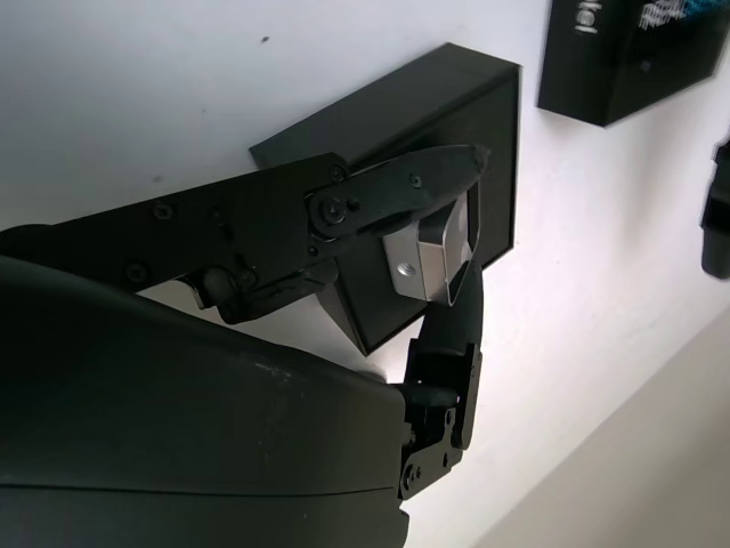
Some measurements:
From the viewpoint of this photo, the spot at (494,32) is 18.0 cm away.
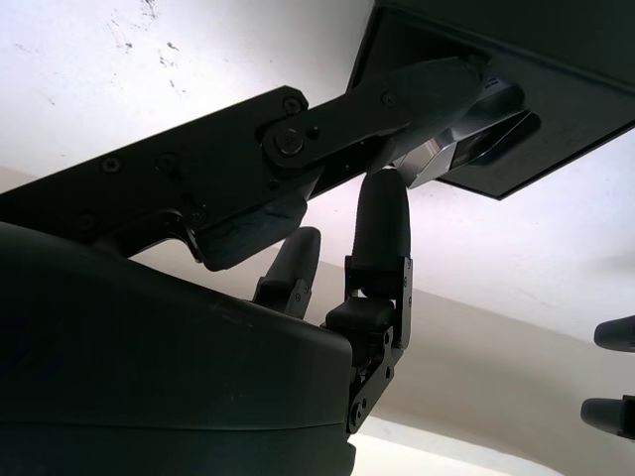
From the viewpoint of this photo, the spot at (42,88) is 31.4 cm away.
